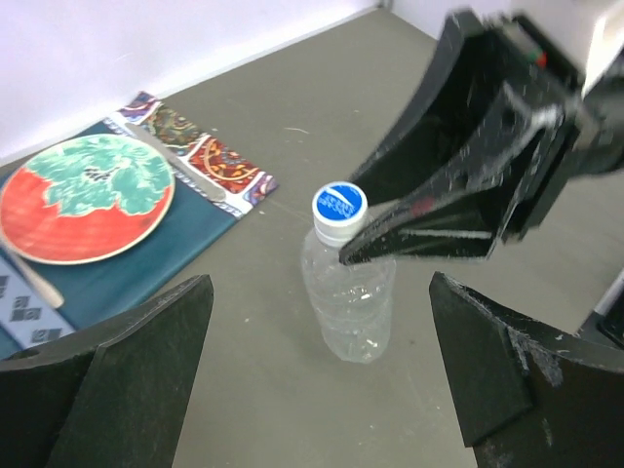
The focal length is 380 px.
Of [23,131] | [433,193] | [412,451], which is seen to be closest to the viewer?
[433,193]

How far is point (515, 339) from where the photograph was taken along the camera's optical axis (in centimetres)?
8.7

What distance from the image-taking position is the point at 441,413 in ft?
1.39

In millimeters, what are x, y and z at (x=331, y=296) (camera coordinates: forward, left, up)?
(253, -9, -41)

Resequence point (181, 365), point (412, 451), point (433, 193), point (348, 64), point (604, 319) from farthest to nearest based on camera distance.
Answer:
point (348, 64), point (604, 319), point (412, 451), point (433, 193), point (181, 365)

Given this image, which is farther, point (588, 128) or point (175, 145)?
point (175, 145)

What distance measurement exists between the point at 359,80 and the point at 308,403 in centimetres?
58.7

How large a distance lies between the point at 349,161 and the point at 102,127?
1.311ft

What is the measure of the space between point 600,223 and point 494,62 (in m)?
0.57

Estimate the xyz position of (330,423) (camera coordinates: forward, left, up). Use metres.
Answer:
(0.408, -0.014, -0.204)

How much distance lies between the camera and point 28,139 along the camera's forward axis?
1.923 feet

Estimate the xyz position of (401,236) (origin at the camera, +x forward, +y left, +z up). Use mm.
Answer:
(203, -45, -1)

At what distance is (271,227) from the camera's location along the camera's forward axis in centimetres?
53.6

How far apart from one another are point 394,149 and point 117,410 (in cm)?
17.2

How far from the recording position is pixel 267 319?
1.525 ft

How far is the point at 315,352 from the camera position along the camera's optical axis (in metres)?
0.45

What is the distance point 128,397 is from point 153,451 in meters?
0.02

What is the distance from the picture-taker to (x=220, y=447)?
15.26 inches

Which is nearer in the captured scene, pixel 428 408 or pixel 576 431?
pixel 576 431

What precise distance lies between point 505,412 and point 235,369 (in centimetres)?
38.4

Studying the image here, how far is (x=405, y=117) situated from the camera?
20.1cm

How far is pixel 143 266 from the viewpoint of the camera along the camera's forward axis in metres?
0.48

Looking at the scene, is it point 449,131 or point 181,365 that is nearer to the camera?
point 181,365
